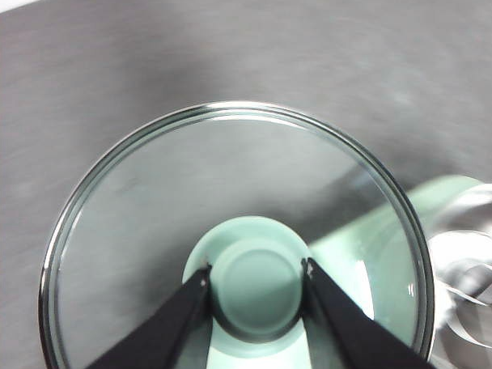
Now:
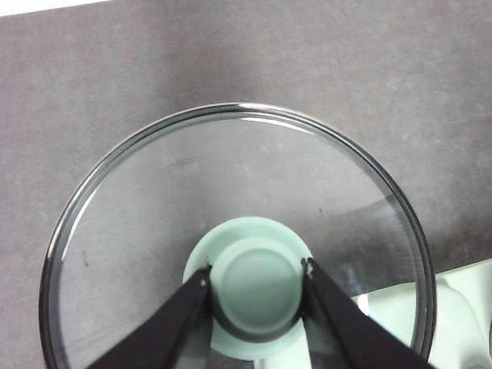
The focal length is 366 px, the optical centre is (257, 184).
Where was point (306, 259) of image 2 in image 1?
on the gripper
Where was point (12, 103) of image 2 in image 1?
out of view
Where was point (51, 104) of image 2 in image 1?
out of view
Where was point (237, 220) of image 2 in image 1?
moved
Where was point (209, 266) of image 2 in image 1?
on the gripper
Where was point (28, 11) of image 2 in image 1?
out of view
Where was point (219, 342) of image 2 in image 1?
moved
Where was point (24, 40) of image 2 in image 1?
out of view
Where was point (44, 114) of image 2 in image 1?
out of view
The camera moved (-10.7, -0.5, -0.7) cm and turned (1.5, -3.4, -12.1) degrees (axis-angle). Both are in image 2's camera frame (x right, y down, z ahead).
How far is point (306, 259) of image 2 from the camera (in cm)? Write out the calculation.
Match in image 1: it moves with the camera, so can't triangulate
Estimated depth ≈ 11.7 cm
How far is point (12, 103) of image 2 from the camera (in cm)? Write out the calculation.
Match in image 1: out of view, so can't triangulate
Estimated depth ≈ 37.8 cm
